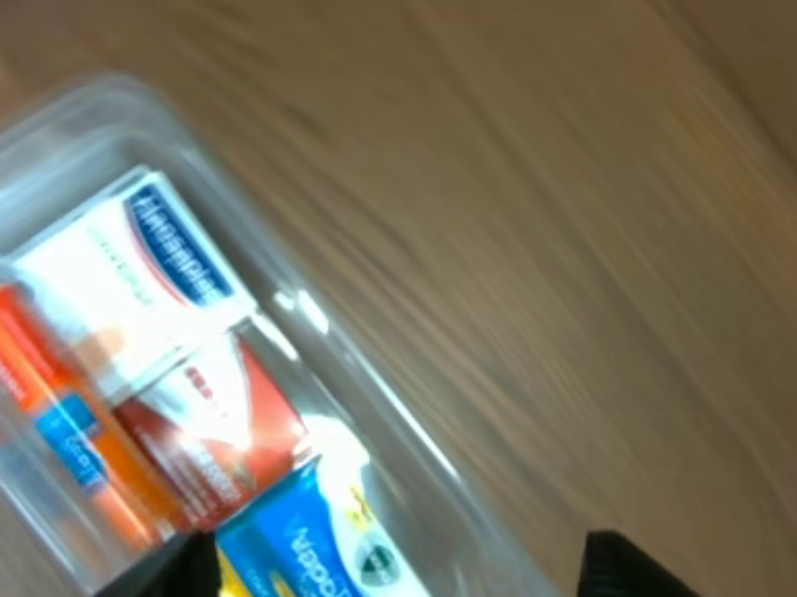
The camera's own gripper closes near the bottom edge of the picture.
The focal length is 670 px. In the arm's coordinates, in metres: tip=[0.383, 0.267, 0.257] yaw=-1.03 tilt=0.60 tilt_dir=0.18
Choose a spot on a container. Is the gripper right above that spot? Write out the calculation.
Container: pixel (102, 133)
Where the gripper would land: (277, 457)
Error right in the picture: about -0.080 m
Error up in the picture: about 0.138 m
Picture right, in the arm's axes = (cos(yaw), sin(yaw)) = (cos(-1.03), sin(-1.03)) = (0.515, -0.857)
Picture up, in the arm's axes = (-sin(yaw), cos(yaw)) = (0.857, 0.515)
Move = error right * picture right + error up * picture up = -0.080 * (0.515, -0.857) + 0.138 * (0.857, 0.515) = (0.077, 0.140) m
Goal = tip + move = (0.383, 0.267) + (0.077, 0.140) = (0.460, 0.407) m
Length of the move = sqrt(0.077^2 + 0.140^2) = 0.160 m
Lined up (within 0.02 m)? 0.160 >= 0.02, so no
